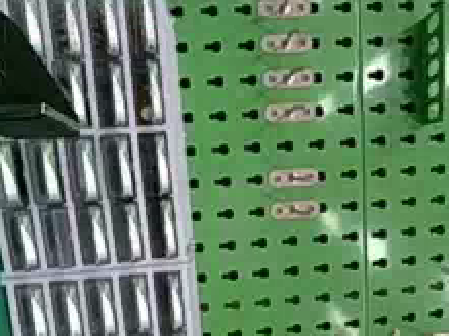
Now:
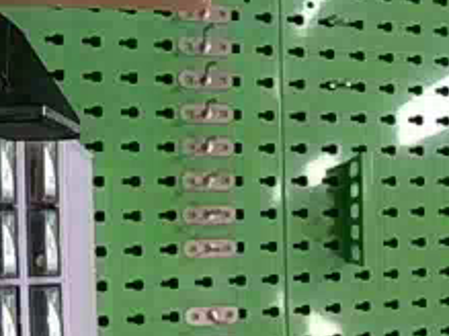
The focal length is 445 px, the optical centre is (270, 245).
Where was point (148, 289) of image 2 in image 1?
[233, 154]
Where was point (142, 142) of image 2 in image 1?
[220, 6]
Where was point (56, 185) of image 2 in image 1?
[155, 36]
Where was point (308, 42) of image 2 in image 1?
out of view
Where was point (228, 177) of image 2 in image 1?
[305, 39]
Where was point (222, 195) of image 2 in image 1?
[299, 58]
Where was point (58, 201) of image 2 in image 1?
[158, 52]
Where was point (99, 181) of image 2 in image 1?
[182, 47]
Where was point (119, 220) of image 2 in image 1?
[203, 86]
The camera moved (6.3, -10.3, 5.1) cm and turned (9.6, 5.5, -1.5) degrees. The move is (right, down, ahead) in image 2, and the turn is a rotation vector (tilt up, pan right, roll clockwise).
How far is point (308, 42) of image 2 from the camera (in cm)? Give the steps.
In image 1: out of view, so can't triangulate
Depth ≈ 76.4 cm
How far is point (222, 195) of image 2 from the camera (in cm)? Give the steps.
In image 1: (299, 58)
Lens distortion: small
With the camera's turn undone = (299, 58) rotated by (-9.6, -5.5, 1.5) degrees = (259, 141)
Parallax in y = 141 - 195 = -54 px
Pixels from centre = 141 - 245 = -104 px
Depth = (focal length × move down - pixels from centre × move ahead) / parallax = (445 × (-10.3) - (-104) × 5.1) / (-54) = (-4583.5 - (-530.4)) / (-54) = -4053.1 / (-54) = 75.1 cm
